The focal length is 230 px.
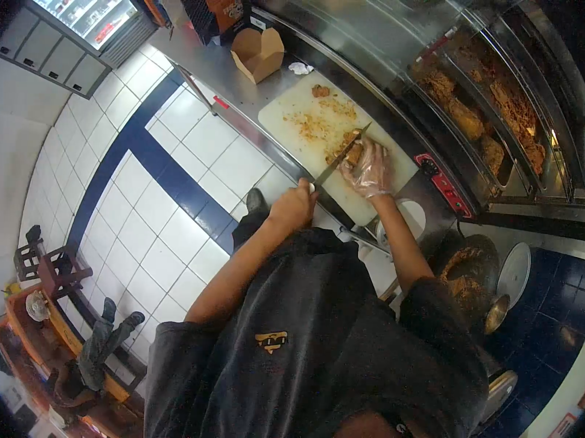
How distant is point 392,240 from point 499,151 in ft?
1.12

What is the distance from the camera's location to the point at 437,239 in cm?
60.6

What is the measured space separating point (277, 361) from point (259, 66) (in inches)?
26.16

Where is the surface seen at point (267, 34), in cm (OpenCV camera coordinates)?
(-7.2, -49.6, 45.4)

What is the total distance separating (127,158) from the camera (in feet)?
4.14

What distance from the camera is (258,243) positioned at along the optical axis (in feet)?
1.26

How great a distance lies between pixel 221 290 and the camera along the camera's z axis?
34.1cm

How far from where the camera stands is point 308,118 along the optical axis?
52.4 cm

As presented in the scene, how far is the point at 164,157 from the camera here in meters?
1.32

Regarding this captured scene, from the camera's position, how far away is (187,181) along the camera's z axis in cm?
133.6

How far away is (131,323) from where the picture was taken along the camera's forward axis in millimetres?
1358

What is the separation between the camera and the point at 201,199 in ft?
4.41

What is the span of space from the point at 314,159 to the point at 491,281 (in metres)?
0.74

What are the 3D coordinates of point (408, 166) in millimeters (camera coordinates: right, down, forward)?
(308, -141, 534)

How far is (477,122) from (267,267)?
0.52 m

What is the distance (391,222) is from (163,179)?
1.40 meters

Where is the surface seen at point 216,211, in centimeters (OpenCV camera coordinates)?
(-47.5, -4.4, 136.5)

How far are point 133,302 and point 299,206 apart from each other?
1746 mm
